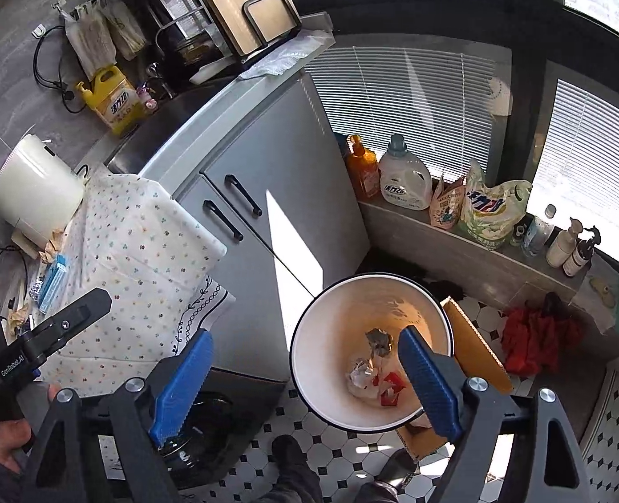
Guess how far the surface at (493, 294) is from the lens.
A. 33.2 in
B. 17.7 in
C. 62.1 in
A

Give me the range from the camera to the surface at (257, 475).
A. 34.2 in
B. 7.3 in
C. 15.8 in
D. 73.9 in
A

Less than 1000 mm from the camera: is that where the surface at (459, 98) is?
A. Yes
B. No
A

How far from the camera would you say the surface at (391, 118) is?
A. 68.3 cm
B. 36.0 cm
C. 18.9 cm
A

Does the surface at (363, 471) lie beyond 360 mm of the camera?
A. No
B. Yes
B

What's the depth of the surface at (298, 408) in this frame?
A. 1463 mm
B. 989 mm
B

